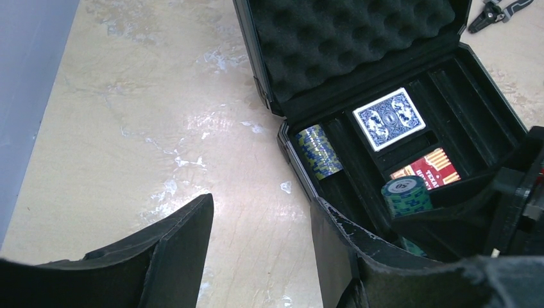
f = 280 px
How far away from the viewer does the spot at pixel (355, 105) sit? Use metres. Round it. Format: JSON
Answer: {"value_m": 0.39}
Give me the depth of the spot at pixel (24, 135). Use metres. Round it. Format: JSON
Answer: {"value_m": 0.36}
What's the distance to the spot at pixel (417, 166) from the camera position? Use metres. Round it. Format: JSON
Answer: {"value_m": 0.38}
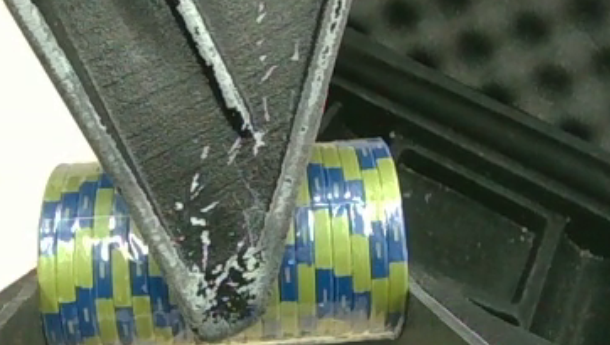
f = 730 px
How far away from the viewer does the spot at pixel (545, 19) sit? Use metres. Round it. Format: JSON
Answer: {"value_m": 0.45}
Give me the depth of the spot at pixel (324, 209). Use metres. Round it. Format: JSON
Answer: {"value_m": 0.13}
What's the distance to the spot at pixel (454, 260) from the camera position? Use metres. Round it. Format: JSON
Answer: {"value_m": 0.44}
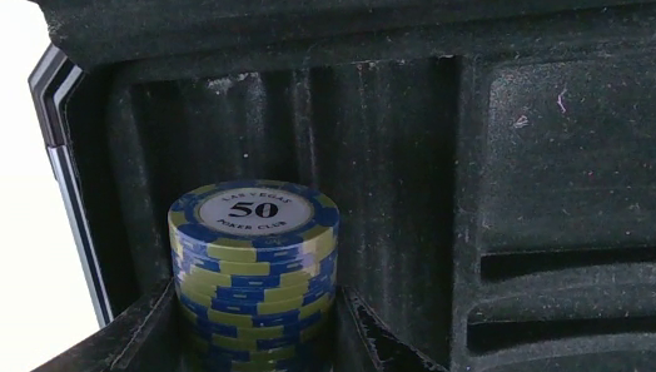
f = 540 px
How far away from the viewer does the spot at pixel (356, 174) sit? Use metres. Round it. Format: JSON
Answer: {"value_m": 0.16}
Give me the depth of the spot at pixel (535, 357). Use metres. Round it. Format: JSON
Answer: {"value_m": 0.19}
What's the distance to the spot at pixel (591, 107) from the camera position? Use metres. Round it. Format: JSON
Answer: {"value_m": 0.17}
